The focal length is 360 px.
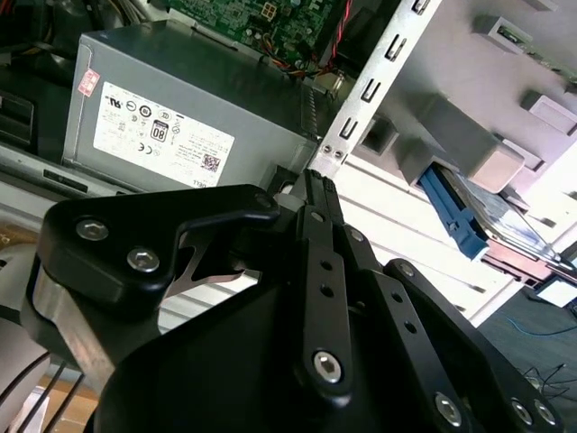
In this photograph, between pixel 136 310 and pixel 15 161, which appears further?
pixel 15 161

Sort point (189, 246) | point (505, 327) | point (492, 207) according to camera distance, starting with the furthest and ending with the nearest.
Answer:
1. point (505, 327)
2. point (492, 207)
3. point (189, 246)

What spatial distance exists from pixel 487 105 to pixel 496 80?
0.077 ft

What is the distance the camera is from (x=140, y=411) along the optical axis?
0.169ft

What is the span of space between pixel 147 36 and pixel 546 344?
215.8 cm

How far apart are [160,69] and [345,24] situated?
100 millimetres

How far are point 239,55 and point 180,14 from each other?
5.9 centimetres

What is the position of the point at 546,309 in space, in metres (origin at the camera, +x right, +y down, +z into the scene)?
(1.184, 0.436, 1.610)

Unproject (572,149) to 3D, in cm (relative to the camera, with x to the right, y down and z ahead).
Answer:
(29.7, -6.8, 36.7)

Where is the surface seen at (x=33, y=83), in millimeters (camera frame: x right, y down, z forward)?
(-229, -118, 318)

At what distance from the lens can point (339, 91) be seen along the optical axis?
28.9cm

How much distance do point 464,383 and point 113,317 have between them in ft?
0.274

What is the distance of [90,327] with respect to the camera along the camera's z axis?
0.068 m

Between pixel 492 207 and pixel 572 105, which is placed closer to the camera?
pixel 492 207

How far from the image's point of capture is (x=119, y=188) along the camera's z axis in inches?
8.75

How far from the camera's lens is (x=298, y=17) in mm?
295

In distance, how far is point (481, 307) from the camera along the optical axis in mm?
492

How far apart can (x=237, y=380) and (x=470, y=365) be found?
61mm

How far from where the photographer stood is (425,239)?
436 mm

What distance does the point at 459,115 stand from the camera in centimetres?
28.5

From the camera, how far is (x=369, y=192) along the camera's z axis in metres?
0.404

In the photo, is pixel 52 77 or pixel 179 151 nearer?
pixel 179 151

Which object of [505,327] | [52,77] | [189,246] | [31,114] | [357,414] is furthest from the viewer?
[505,327]
